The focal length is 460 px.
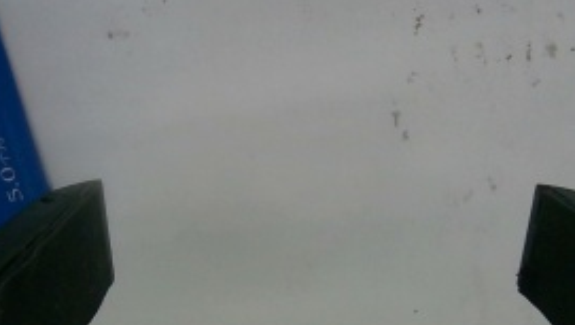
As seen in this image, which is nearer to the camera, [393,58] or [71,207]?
[71,207]

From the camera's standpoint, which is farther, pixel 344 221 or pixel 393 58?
pixel 344 221

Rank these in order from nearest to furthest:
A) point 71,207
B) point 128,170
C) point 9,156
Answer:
point 71,207 < point 9,156 < point 128,170

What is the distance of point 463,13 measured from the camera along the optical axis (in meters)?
0.215

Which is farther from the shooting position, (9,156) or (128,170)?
(128,170)

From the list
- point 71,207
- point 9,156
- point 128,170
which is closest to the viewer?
point 71,207

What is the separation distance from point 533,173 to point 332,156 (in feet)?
0.330

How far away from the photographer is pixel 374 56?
0.723 ft

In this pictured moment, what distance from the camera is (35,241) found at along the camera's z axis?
0.070 m

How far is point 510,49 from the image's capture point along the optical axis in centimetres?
21.9

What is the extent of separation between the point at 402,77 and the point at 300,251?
0.103 m

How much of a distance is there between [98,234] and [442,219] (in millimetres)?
192

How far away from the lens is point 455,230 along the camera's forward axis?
0.795 ft

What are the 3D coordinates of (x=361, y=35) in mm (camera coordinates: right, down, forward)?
(34, -59, 218)

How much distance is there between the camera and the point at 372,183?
0.776 ft

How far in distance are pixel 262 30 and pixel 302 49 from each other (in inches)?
0.83

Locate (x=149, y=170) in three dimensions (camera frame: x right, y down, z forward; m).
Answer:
(-0.072, 0.004, 0.237)

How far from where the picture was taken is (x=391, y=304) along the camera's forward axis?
0.833 ft

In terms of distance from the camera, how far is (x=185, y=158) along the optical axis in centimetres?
23.5

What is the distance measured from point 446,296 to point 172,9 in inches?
8.06

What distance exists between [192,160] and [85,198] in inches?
5.92

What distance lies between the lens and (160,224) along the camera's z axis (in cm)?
24.4

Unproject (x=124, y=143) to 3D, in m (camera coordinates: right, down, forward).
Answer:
(-0.084, -0.010, 0.233)
